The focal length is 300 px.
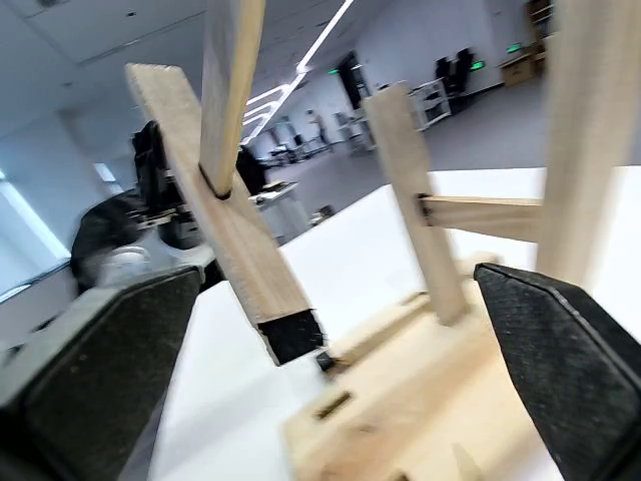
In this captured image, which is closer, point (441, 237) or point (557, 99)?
point (557, 99)

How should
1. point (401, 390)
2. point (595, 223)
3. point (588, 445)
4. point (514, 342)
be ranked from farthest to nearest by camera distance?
point (401, 390) → point (595, 223) → point (514, 342) → point (588, 445)

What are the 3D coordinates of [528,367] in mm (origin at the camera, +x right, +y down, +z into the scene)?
(47, 26, 71)

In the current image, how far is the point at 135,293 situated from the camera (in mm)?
67

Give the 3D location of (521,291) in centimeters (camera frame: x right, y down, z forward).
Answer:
(4.6, 0.8, 7.3)

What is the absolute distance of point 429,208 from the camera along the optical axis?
255 mm

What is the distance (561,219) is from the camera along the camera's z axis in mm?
143

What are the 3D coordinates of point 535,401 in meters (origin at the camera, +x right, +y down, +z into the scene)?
(0.047, 0.033, 0.069)

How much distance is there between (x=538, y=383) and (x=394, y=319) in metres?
0.276

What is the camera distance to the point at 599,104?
112 mm

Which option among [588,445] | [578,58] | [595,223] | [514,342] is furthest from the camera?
[595,223]

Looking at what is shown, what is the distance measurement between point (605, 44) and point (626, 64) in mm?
11

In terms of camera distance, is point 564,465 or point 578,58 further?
point 578,58

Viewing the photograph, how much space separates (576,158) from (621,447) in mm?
117

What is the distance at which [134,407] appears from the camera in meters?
0.062

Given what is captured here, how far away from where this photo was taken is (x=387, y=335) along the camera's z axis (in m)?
0.335

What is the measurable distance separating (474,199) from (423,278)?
3.60 inches

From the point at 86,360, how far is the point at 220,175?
16.0 cm

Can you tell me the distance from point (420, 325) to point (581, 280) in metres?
0.163

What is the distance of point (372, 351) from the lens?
0.333 metres

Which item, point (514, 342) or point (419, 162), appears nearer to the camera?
point (514, 342)

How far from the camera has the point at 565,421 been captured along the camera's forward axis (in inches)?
2.38

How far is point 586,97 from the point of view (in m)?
0.112
